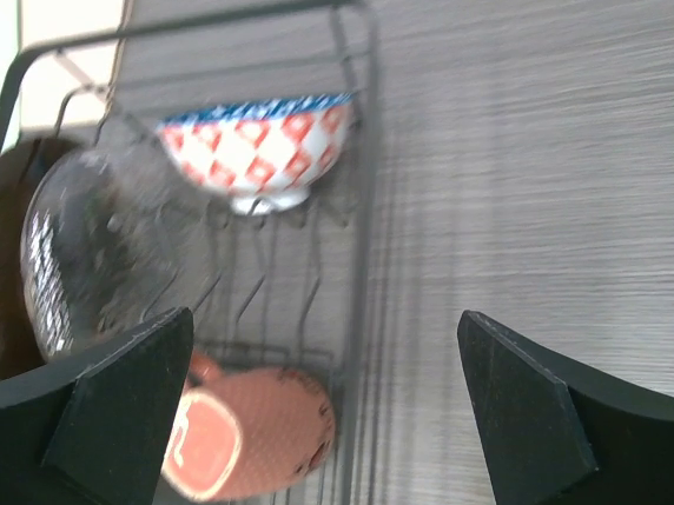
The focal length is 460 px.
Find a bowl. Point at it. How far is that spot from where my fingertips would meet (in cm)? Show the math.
Where the fingertips would meet: at (323, 321), depth ≈ 14.9 cm
Bowl: at (255, 153), depth ≈ 23.2 cm
Forward = object depth - fingertip depth = 23.2 - 14.9 = 8.3 cm
Right of the fingertips ≈ -3.6 cm
Down from the fingertips ≈ -7.4 cm
Total distance = sqrt(forward^2 + right^2 + down^2) = sqrt(8.3^2 + (-3.6)^2 + (-7.4)^2) = 11.7 cm
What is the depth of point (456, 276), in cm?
29.4
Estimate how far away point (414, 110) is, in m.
0.327
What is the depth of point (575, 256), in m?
0.274
